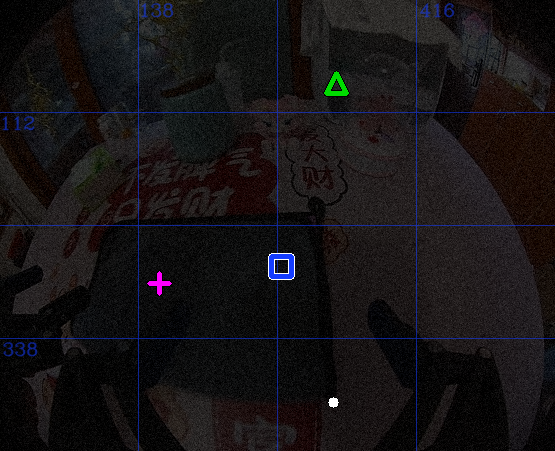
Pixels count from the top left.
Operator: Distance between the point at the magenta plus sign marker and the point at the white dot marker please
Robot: 8.3 inches
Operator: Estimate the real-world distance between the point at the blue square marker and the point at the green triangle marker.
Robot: 12.2 inches
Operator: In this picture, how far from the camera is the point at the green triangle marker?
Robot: 10.9 inches
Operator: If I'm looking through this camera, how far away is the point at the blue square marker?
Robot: 8.0 inches
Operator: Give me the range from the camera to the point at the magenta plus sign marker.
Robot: 7.9 inches
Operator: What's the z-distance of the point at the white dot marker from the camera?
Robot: 5.5 inches
